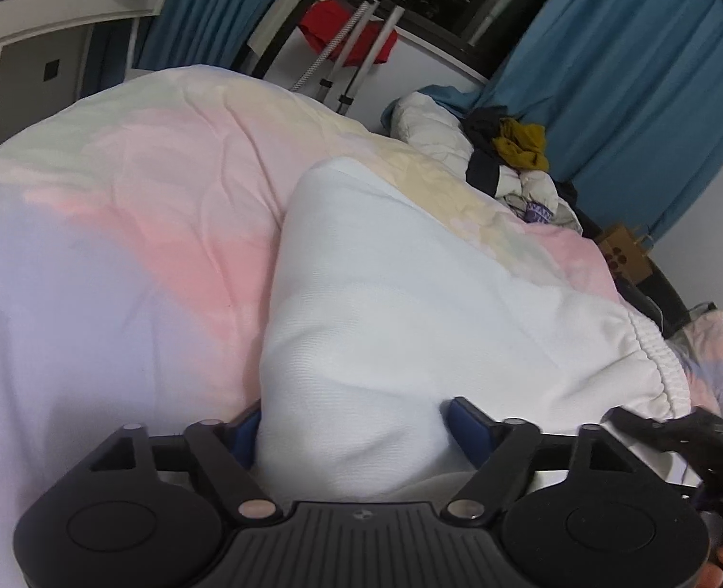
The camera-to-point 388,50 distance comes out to 125 cm.
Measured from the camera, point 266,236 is 25 cm away.
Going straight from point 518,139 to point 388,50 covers 65 cm.
